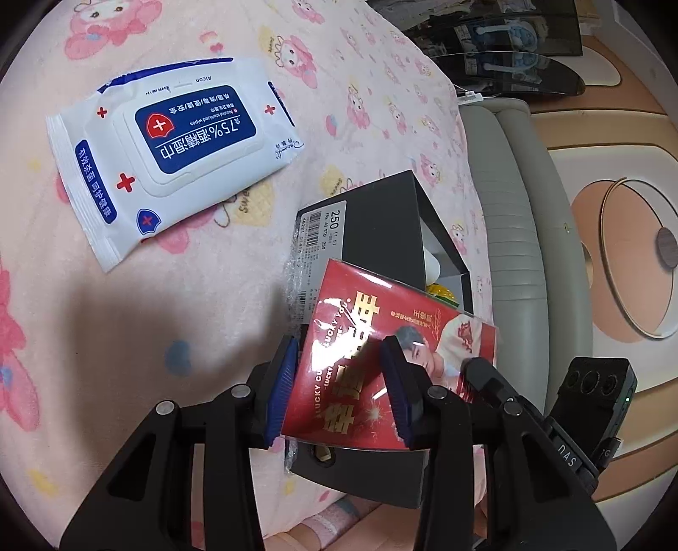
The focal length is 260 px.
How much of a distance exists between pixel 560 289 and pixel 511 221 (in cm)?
32.5

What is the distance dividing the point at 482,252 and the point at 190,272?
832 mm

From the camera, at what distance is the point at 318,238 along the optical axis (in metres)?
0.20

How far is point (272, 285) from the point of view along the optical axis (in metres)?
0.17

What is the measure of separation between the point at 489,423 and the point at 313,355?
0.08 metres

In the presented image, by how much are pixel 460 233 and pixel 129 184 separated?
2.135 feet

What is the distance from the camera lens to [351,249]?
185mm

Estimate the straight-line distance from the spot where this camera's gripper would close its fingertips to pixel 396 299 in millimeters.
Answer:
39

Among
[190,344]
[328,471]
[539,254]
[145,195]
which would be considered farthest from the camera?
[539,254]

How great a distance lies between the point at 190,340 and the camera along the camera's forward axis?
120mm

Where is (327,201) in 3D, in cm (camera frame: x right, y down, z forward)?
(-0.8, -6.2, 21.3)

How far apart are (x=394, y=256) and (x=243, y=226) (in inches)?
3.92

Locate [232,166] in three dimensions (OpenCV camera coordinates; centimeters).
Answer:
(-6.1, -6.4, 13.3)

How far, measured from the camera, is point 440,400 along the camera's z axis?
73 mm

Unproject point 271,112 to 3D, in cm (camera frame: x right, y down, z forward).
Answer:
(-4.7, -11.6, 15.6)

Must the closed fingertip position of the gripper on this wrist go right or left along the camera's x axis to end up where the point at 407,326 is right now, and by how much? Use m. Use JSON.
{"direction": "right", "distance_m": 0.038}

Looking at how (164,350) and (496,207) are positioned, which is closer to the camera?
(164,350)

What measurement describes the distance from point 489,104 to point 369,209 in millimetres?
1358

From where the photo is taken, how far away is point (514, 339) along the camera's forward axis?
28.22 inches

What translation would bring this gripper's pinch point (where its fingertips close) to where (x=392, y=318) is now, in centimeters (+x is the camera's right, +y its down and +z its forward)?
(2.9, -1.3, 0.2)

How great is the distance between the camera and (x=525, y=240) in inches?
30.55

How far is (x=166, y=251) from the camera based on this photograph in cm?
11.4

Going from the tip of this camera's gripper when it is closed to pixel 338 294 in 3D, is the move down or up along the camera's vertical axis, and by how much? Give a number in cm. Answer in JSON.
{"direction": "up", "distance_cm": 2.6}

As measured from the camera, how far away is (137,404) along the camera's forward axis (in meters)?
0.09

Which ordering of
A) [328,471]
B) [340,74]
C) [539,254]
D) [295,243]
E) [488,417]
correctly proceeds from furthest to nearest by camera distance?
[539,254], [340,74], [295,243], [328,471], [488,417]

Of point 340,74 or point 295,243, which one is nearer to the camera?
point 295,243

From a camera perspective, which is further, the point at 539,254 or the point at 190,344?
the point at 539,254
